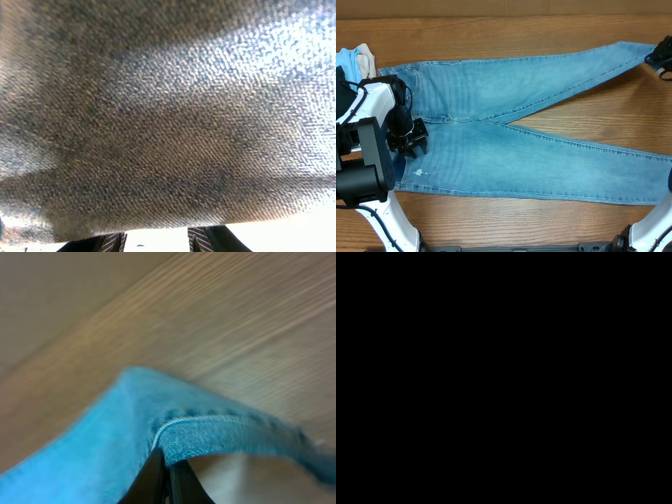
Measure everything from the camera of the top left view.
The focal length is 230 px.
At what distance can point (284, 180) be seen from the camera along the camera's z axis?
0.074m

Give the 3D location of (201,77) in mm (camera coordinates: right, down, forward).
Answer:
(9, -13, 61)

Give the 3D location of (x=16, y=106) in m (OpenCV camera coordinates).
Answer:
(-0.043, -0.006, 0.062)

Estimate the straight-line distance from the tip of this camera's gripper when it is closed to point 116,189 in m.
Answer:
0.029

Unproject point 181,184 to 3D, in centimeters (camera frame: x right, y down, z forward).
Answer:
(0.4, 1.8, 7.2)

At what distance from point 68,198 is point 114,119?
1.25 inches

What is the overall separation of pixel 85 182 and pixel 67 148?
0.012 metres

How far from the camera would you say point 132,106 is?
6.3 cm

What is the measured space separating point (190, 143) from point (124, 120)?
2.0 cm

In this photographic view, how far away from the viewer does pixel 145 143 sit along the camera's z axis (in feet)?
0.222

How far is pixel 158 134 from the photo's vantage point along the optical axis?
6.6 cm

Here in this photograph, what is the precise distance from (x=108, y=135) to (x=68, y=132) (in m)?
0.012

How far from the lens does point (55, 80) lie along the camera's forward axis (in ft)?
0.196

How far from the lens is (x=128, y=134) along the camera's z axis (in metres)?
0.066

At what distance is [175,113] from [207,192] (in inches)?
1.11

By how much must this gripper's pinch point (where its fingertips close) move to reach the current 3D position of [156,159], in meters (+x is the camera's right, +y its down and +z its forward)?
(0.001, -0.024, -0.026)

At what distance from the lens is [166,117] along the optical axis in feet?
0.212

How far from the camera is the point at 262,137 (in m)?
0.069

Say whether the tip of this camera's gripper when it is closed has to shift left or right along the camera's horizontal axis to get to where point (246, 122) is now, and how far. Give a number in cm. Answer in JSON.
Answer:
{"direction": "right", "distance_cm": 2.7}

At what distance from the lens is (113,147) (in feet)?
0.223

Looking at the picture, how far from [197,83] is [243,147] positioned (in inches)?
0.98
